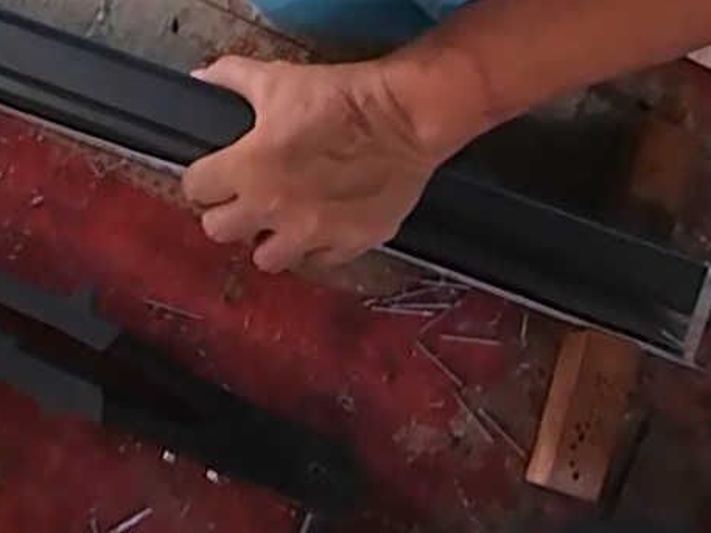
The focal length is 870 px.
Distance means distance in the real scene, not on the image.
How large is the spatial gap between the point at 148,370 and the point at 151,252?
0.071 meters

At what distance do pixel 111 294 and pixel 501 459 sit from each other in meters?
0.238

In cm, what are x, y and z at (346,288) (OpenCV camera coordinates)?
(-0.6, 1.3, 50.1)

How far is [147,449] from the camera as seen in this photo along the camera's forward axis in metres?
0.470

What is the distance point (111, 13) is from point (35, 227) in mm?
138

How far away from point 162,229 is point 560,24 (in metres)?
0.253

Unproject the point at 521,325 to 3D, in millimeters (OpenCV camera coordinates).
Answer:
(94, 34, 510)

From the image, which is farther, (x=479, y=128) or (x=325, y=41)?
(x=325, y=41)

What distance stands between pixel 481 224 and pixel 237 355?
0.157 meters

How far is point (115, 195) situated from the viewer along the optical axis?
0.493 metres

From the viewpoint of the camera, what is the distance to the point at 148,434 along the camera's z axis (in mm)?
450

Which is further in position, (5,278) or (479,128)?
(5,278)

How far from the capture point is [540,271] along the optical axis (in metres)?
0.488

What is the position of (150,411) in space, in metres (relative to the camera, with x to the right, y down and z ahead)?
(-0.110, 0.077, 0.453)

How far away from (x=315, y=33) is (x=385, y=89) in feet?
0.262

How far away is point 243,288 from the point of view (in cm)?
49.1

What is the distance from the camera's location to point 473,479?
491 millimetres

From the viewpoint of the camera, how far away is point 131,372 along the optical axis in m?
0.460

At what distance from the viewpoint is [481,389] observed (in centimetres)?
50.1

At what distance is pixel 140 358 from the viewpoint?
1.524ft

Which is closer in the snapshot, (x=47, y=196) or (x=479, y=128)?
(x=479, y=128)
